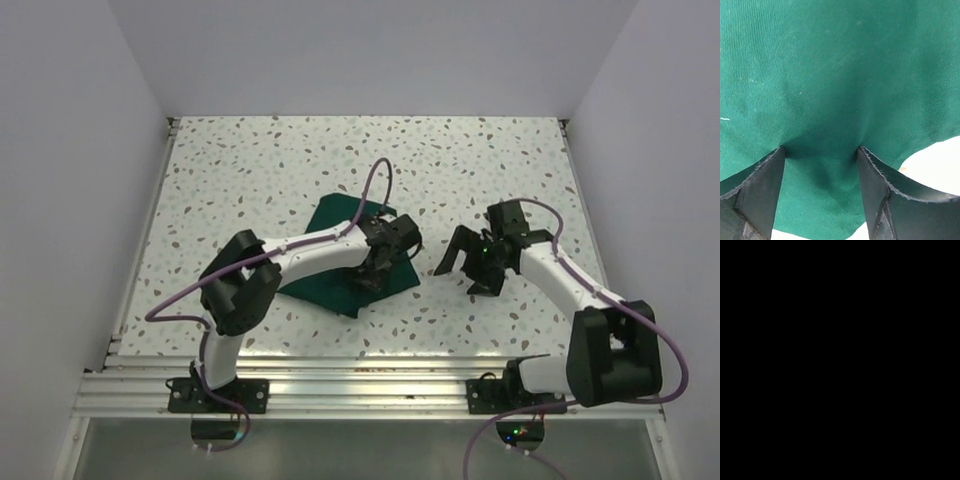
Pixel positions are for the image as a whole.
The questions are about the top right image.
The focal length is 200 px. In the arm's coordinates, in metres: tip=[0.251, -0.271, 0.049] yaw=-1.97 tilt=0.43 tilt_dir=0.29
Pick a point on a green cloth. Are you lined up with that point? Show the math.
Green cloth: pixel (828, 68)
Going straight down, the gripper lands at: (821, 150)
Error right in the image ≈ 0.007 m
Error up in the image ≈ 0.063 m
Image right, in the arm's axes = (cos(yaw), sin(yaw)) = (cos(-1.97), sin(-1.97)) = (-0.389, -0.921)
Image up, in the arm's axes = (-sin(yaw), cos(yaw)) = (0.921, -0.389)
Move = error right * image right + error up * image up = 0.007 * (-0.389, -0.921) + 0.063 * (0.921, -0.389) = (0.055, -0.031) m
Target = tip + move = (0.251, -0.271) + (0.055, -0.031) = (0.306, -0.302) m
Length of the move = sqrt(0.055^2 + (-0.031)^2) = 0.063 m
Lined up (within 0.02 m)? 0.063 >= 0.02, so no
